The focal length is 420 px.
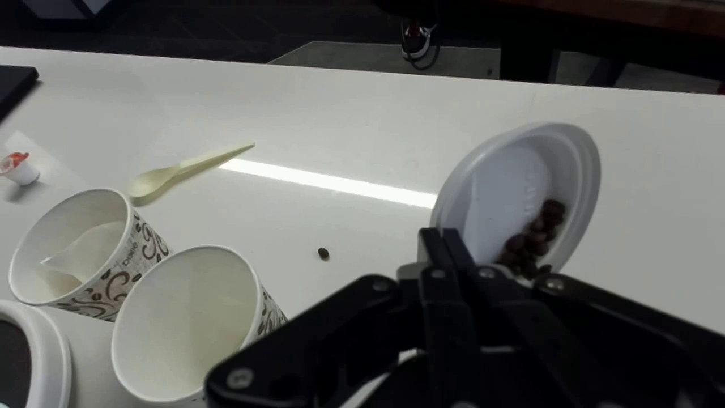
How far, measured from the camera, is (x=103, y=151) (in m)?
0.521

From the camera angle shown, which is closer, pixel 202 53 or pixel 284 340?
pixel 284 340

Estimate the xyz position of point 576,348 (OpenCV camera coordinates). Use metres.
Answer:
(0.045, 0.030, 0.088)

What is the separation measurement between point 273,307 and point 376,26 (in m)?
1.809

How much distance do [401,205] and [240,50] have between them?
1912 mm

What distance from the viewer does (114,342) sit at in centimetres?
22.8

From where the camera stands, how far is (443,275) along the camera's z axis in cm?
12.8

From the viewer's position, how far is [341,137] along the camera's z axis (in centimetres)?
43.8

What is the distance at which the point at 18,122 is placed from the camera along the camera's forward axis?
0.606 meters

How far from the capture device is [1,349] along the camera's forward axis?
0.364 m

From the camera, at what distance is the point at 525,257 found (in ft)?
0.653

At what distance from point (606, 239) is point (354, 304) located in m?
0.274

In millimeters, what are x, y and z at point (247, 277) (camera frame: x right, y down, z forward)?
(-72, 44, 256)

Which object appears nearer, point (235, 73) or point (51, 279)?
point (51, 279)

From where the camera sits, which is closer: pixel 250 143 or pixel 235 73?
pixel 250 143

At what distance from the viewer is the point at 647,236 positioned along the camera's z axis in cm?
30.8

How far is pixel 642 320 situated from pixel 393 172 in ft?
0.992

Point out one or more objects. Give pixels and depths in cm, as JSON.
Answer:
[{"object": "lifted coffee lid", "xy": [510, 192], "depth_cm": 18.8}]
